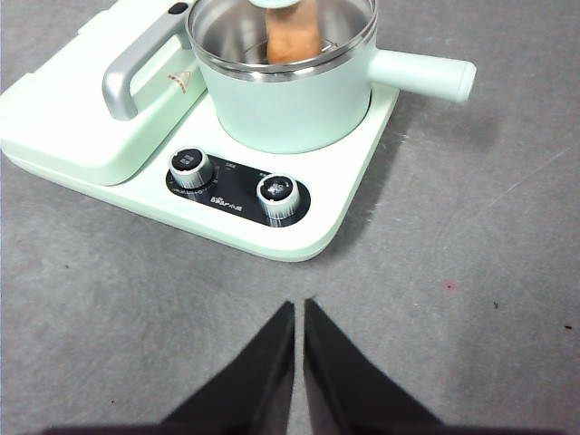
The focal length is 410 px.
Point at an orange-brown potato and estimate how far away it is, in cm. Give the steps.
Pixel: (294, 36)
Endpoints: (268, 33), (319, 29)
Span in pixels = √((319 - 268)² + (33 - 29)²) = 51 px
Actual span ≈ 4.3 cm
Distance = focal length × actual span / span in pixels = 410 × 4.3 / 51 = 34.6 cm
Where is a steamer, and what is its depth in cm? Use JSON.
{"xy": [285, 100], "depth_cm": 32.0}
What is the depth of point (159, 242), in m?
0.40
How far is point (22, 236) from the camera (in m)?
0.42
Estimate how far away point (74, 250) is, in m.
0.40
